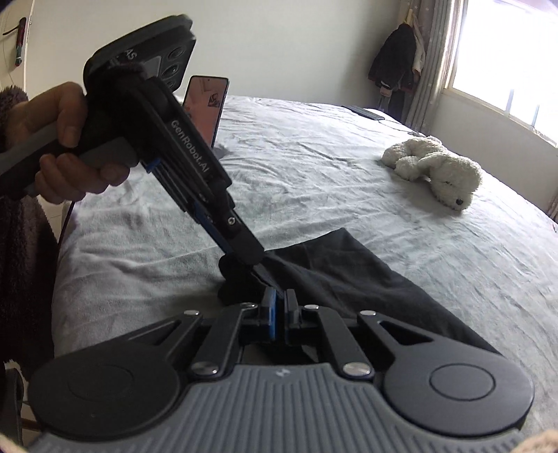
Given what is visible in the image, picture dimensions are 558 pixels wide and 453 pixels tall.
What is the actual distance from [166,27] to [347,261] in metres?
0.26

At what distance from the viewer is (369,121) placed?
1253 mm

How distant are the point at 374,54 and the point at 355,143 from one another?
2.07 m

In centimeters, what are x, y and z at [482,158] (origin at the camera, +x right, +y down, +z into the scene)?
(189.6, -68.2, 181.9)

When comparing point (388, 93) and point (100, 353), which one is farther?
point (388, 93)

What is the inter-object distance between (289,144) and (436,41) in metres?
2.45

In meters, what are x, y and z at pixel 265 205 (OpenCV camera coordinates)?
(-0.020, -0.034, 0.341)

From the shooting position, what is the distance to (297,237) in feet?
0.96

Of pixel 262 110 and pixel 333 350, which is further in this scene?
pixel 262 110

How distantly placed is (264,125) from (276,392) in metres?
0.73

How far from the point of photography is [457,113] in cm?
189.8

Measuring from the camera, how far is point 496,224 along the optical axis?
0.48 meters

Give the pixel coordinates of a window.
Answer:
(505, 52)

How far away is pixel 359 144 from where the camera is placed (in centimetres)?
72.1

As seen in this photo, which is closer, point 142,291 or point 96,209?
point 142,291

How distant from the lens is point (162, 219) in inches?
10.85

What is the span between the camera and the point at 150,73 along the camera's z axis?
0.14 m

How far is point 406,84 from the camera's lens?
6.593ft
